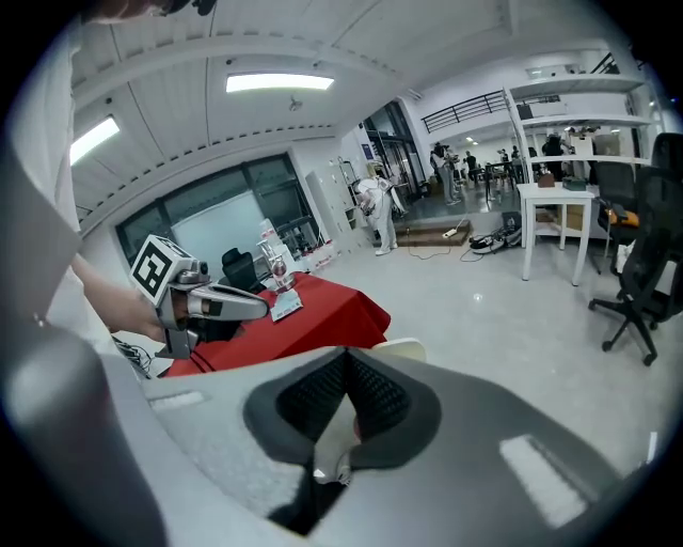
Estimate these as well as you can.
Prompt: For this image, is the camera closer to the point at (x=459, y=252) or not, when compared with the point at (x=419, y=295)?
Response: No.

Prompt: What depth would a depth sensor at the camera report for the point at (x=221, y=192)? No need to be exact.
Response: The point at (x=221, y=192) sits 8ft from the camera.

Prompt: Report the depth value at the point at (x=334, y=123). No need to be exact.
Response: The depth at the point at (x=334, y=123) is 9ft.

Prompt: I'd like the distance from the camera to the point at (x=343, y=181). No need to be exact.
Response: Seen from the camera, the point at (x=343, y=181) lies at a depth of 9ft.

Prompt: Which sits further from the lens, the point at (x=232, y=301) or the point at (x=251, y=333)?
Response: When the point at (x=251, y=333) and the point at (x=232, y=301) are compared by camera distance, the farther is the point at (x=251, y=333).

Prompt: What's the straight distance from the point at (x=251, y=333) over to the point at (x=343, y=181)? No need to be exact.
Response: Between the point at (x=251, y=333) and the point at (x=343, y=181), the distance is 10ft.

